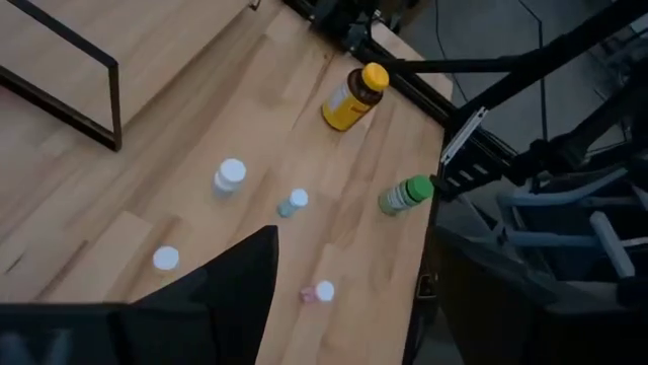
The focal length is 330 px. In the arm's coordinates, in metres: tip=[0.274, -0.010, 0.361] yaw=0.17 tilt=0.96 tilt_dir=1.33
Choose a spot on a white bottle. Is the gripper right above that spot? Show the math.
White bottle: pixel (230, 173)
Spot straight below the gripper: (183, 329)
Error right in the image ≈ 0.011 m
Error up in the image ≈ 0.181 m
Image right, in the arm's axes = (cos(yaw), sin(yaw)) = (cos(0.17), sin(0.17)) = (0.986, 0.169)
Image up, in the arm's axes = (-sin(yaw), cos(yaw)) = (-0.169, 0.986)
Move = error right × image right + error up × image up = 0.011 × (0.986, 0.169) + 0.181 × (-0.169, 0.986) = (-0.020, 0.180) m
Goal = tip + move = (0.274, -0.010) + (-0.020, 0.180) = (0.254, 0.170) m
Distance to move = √((-0.020)² + 0.180²) = 0.181 m
Lined up (within 0.02 m)? 0.181 ≥ 0.02, so no
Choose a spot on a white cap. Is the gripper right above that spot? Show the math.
White cap: pixel (165, 257)
Spot straight below the gripper: (183, 329)
Error right in the image ≈ -0.041 m
Error up in the image ≈ 0.067 m
Image right, in the arm's axes = (cos(yaw), sin(yaw)) = (cos(0.17), sin(0.17)) = (0.986, 0.169)
Image up, in the arm's axes = (-sin(yaw), cos(yaw)) = (-0.169, 0.986)
Move = error right × image right + error up × image up = -0.041 × (0.986, 0.169) + 0.067 × (-0.169, 0.986) = (-0.052, 0.059) m
Goal = tip + move = (0.274, -0.010) + (-0.052, 0.059) = (0.222, 0.049) m
Distance to move = √((-0.052)² + 0.059²) = 0.079 m
Lined up (within 0.02 m)? 0.079 ≥ 0.02, so no
